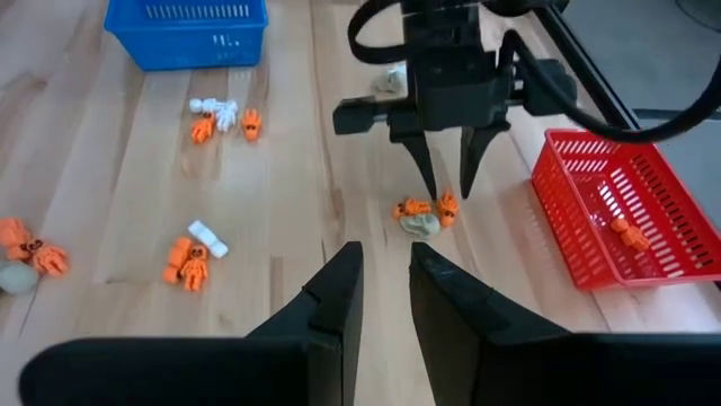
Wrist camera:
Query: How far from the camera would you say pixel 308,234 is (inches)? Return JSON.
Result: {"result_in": 12.4}
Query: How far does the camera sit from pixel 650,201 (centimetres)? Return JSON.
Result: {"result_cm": 34.6}
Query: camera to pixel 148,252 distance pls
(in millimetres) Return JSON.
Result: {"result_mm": 289}
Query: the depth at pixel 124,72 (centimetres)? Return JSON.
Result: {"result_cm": 39.2}
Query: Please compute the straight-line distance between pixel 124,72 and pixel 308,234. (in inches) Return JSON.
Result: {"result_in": 10.9}
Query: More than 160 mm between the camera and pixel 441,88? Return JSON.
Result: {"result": true}
